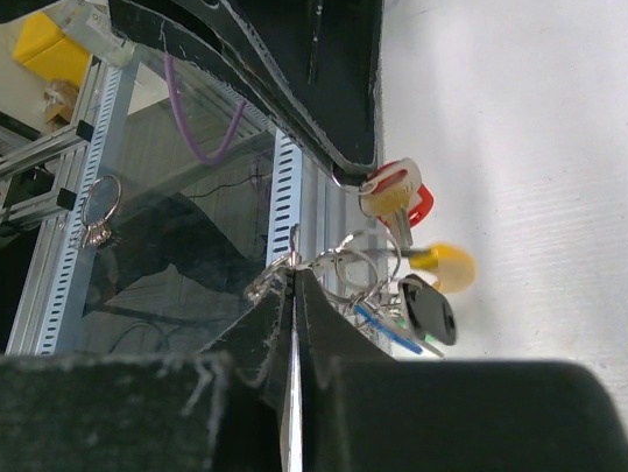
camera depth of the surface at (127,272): 0.559 m.
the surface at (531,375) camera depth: 0.034 m.
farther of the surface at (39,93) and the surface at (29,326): The surface at (39,93).
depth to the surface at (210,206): 0.522 m.
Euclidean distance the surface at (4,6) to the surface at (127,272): 0.429 m.
